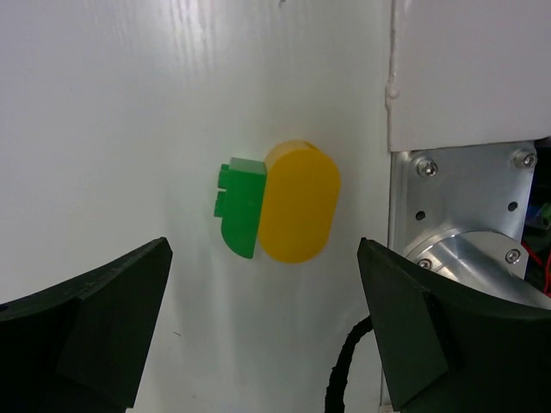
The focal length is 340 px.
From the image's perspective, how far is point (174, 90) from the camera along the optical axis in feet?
0.58

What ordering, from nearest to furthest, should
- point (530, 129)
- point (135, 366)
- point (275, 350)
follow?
point (135, 366), point (530, 129), point (275, 350)

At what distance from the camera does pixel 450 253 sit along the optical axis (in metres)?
0.20

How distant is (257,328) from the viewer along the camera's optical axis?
23.1 cm

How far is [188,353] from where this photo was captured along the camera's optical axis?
0.23 metres

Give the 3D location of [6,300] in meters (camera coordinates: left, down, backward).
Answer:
(0.170, 0.059, -0.209)

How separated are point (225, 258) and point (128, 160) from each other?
81 mm

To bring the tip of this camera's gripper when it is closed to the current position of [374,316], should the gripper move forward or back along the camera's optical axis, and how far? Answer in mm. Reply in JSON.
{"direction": "back", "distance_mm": 20}

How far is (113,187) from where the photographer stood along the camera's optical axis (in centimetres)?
19.1

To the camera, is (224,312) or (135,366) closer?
(135,366)

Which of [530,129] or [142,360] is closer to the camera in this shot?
[142,360]

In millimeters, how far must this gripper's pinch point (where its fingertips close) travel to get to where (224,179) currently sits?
41

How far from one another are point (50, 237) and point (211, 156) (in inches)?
4.25

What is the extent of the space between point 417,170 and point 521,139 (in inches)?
2.59

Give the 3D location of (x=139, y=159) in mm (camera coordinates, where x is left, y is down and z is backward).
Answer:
(78, -26, -188)

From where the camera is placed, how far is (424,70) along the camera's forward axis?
0.591 feet

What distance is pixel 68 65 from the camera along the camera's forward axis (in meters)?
0.17

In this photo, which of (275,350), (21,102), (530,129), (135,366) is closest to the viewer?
(135,366)

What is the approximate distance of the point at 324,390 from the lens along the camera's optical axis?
255 millimetres

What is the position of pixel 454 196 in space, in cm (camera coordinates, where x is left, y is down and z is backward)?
(-10.0, -0.6, -19.1)

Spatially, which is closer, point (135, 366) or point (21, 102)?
point (135, 366)

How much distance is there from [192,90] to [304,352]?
189 mm

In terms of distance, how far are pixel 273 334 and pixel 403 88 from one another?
17.7 cm

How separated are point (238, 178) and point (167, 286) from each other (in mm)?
97

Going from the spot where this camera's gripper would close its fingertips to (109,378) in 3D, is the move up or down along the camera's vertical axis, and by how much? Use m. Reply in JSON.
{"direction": "down", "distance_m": 0.032}

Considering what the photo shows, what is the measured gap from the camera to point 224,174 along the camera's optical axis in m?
0.17

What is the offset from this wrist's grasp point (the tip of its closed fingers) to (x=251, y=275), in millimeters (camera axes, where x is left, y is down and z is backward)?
(11, 26, -68)
